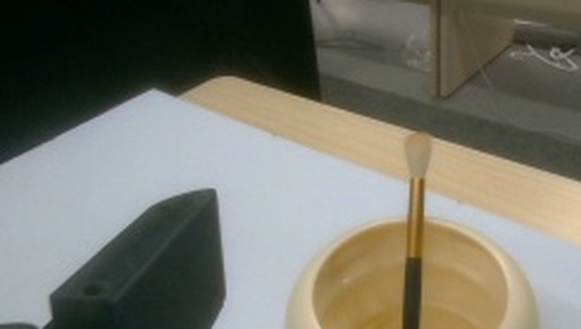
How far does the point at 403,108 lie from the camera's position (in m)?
1.886

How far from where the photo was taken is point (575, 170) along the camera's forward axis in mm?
1461

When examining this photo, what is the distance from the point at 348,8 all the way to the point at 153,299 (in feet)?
9.171

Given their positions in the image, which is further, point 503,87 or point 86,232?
point 503,87

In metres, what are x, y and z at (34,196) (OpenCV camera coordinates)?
(-0.217, 0.028, 0.483)

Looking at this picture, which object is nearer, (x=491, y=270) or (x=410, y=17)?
(x=491, y=270)

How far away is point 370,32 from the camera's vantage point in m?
2.449

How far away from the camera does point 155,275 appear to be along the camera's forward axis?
75 millimetres

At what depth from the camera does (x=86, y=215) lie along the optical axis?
44.9 centimetres

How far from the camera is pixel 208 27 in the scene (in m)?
1.521

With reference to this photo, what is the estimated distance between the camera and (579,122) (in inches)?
64.40

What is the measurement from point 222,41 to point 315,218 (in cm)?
125.2

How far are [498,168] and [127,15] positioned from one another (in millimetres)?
1122

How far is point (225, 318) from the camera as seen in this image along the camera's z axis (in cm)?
33.7

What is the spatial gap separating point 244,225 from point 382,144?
0.554ft

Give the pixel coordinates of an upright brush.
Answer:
[415, 253]

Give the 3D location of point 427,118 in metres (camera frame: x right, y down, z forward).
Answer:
(0.493, -0.167, 1.813)

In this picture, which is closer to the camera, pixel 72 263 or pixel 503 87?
pixel 72 263
